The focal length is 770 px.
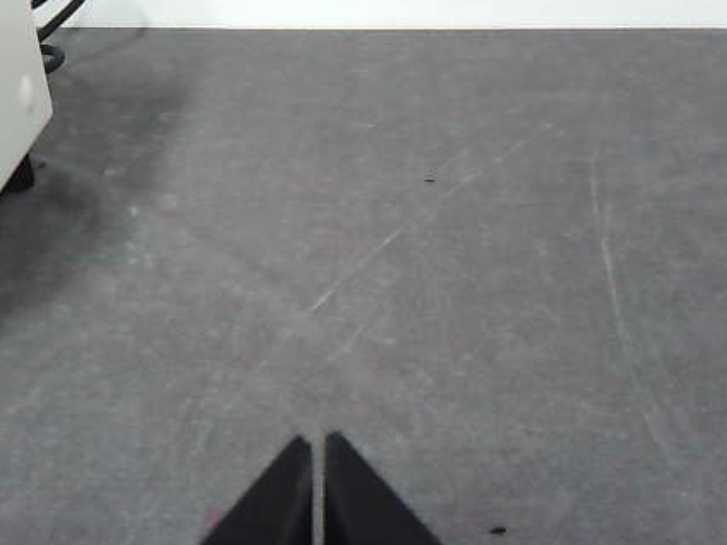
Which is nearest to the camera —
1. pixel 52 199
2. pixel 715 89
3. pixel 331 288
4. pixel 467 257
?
pixel 331 288

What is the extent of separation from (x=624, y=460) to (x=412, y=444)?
0.073 m

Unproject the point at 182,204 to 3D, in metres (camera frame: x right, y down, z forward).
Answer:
(-0.098, -0.037, 0.414)

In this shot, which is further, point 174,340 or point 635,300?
point 635,300

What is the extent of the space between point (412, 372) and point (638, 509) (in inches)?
3.70

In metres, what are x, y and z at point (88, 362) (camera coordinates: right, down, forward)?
(-0.111, 0.036, 0.305)

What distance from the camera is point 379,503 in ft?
0.318

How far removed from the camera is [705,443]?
28.4 centimetres

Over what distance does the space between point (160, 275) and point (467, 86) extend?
12.08 inches

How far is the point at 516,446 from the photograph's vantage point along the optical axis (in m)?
0.279

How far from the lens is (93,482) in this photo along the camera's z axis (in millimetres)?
256

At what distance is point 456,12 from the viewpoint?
0.679 m

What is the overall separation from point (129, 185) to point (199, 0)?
293mm

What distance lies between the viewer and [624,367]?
0.316 metres

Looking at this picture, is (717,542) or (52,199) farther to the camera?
(52,199)

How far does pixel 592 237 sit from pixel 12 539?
0.297m

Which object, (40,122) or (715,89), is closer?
(40,122)

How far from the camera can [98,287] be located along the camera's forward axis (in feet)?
1.143

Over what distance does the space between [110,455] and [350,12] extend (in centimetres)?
50.5

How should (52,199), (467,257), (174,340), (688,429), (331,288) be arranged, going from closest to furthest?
(688,429), (174,340), (331,288), (467,257), (52,199)

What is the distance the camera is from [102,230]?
0.389 m

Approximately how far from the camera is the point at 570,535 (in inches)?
9.79

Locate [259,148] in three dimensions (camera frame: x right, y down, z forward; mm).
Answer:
(-64, -77, 476)
